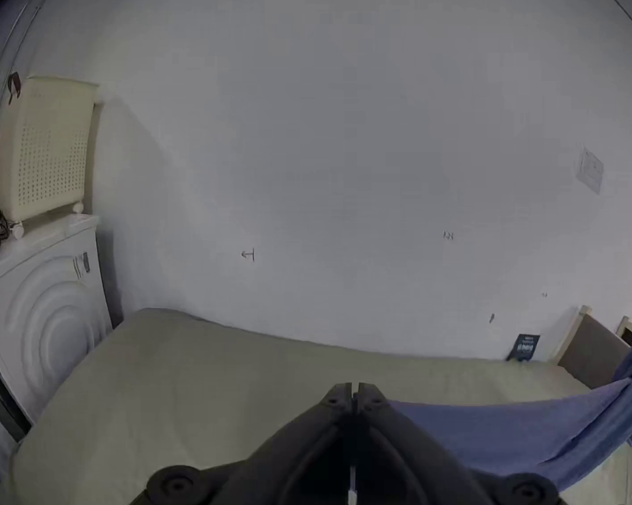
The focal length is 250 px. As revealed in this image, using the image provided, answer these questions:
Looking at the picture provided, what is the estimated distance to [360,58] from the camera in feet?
2.018

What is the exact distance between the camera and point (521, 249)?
752mm

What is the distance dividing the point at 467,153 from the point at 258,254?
74.7 centimetres

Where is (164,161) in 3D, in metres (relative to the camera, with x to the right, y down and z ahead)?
(-0.517, -0.314, 0.735)

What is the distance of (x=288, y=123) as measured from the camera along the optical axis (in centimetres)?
68.8

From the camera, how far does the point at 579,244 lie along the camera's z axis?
2.348 ft

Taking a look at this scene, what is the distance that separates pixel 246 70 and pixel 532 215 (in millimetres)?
1105

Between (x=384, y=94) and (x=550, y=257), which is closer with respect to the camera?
(x=384, y=94)

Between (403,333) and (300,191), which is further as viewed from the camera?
(403,333)

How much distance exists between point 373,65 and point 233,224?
25.54 inches

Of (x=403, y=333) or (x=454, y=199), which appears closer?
(x=454, y=199)

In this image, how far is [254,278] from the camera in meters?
0.834

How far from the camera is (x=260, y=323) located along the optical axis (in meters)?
0.880

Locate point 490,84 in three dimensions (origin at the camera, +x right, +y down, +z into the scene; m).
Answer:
(0.544, -0.594, 0.592)

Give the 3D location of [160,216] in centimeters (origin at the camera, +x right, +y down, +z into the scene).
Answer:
(-54.8, -13.5, 79.1)

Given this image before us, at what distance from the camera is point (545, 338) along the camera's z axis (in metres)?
0.863

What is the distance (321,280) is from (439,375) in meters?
0.542

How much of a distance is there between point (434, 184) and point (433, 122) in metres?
0.200

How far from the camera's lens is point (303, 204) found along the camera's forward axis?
75.8 cm

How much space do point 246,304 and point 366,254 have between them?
445 mm

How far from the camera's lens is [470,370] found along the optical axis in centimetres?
77.9
